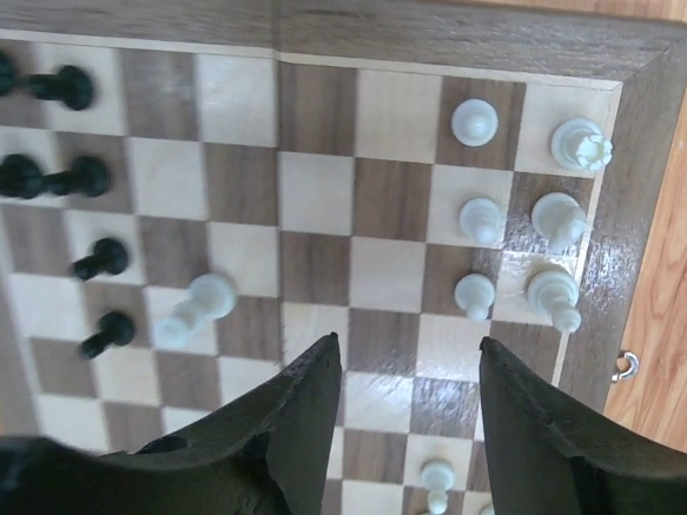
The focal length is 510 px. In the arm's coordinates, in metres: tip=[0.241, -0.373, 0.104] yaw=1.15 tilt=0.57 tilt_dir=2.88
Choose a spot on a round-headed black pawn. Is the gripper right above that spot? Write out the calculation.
Round-headed black pawn: pixel (116, 335)
Going straight down, the gripper lands at: (425, 282)
Offset right in the image ≈ -0.131 m
Offset up in the image ≈ -0.027 m
Image right, in the arm's axes = (cos(yaw), sin(yaw)) = (cos(1.15), sin(1.15)) = (0.408, 0.913)
Image up, in the arm's axes = (-sin(yaw), cos(yaw)) = (-0.913, 0.408)
Move = offset right × image right + offset up × image up = -0.131 × (0.408, 0.913) + (-0.027) × (-0.913, 0.408) = (-0.029, -0.131) m
Goal = tip + move = (0.241, -0.373) + (-0.029, -0.131) = (0.212, -0.504) m
Distance to move = √((-0.029)² + (-0.131)²) = 0.134 m
Lined up (within 0.02 m)? 0.134 ≥ 0.02, so no
